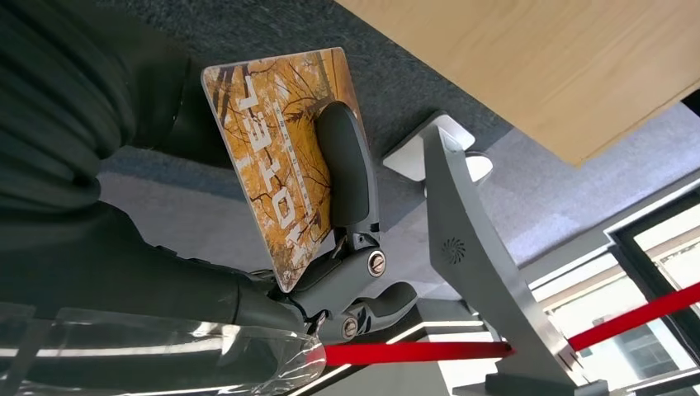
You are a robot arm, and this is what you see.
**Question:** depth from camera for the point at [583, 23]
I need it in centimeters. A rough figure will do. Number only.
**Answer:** 29

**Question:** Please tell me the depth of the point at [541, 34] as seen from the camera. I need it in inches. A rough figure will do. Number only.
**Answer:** 11

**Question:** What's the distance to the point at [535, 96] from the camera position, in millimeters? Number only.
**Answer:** 344

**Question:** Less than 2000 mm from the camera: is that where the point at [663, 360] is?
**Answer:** Nope

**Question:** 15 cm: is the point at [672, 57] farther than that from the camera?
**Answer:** Yep

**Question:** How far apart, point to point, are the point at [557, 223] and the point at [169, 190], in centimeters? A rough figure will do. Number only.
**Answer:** 278

